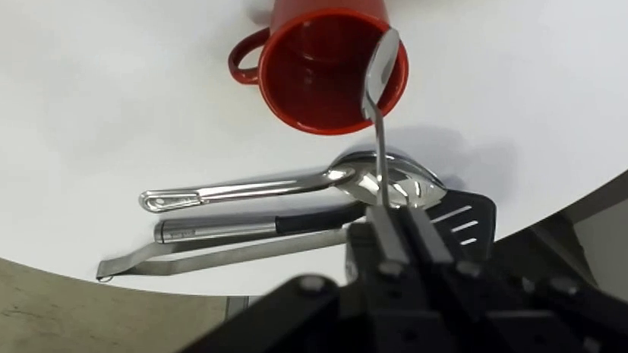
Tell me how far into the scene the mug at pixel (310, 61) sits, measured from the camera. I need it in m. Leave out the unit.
0.402
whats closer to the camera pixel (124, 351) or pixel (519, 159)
pixel (519, 159)
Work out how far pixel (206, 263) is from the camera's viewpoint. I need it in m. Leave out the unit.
0.571
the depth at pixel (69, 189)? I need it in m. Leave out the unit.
0.520
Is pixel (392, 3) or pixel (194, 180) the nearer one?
pixel (392, 3)
